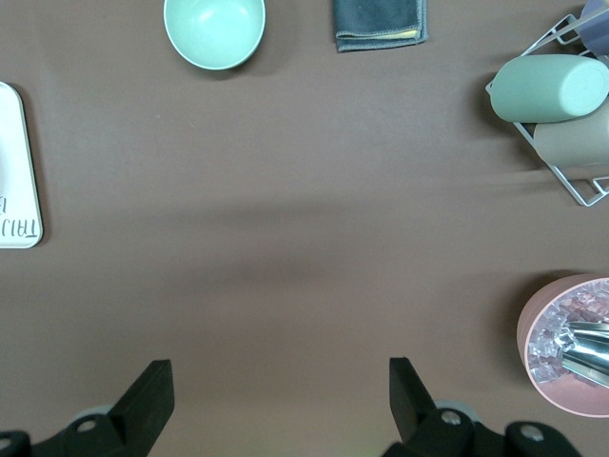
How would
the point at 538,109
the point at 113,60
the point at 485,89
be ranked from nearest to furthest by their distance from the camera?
the point at 538,109, the point at 485,89, the point at 113,60

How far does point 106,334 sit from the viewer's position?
2.120 ft

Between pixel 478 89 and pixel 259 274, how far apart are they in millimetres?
426

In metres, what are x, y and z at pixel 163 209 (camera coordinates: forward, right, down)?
(0.592, -0.231, -0.032)

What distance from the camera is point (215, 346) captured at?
630mm

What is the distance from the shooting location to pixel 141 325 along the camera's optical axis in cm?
63.6

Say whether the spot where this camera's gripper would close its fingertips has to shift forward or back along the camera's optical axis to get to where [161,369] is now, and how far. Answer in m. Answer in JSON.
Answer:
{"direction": "back", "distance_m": 0.026}

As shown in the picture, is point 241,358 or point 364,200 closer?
point 364,200

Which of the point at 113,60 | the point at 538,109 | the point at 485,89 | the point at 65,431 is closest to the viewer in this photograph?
the point at 65,431

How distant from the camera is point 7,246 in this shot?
624mm

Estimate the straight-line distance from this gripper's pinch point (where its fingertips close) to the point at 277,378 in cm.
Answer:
50.6

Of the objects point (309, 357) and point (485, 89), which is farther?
point (309, 357)

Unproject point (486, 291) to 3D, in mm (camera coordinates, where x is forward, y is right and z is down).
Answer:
(567, 278, 96)

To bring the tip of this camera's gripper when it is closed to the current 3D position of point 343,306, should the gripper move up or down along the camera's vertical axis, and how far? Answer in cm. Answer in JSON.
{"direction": "down", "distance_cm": 6.3}

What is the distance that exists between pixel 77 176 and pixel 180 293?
253 millimetres

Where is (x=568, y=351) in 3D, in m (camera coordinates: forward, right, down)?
(0.515, 0.369, 0.172)

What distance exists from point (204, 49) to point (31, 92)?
29.5 cm

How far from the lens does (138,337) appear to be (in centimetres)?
64.1

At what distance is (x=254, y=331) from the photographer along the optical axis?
0.62 metres

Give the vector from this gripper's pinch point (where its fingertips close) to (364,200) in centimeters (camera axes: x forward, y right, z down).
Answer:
(39.5, 9.9, -10.5)

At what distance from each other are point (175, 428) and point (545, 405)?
0.64 meters

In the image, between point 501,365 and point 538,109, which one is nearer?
point 538,109

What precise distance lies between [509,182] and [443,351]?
28.2 centimetres

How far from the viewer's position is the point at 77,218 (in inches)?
23.97

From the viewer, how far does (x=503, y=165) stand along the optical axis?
530mm

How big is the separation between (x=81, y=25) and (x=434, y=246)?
63.0 centimetres

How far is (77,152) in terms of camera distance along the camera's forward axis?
58.7 cm
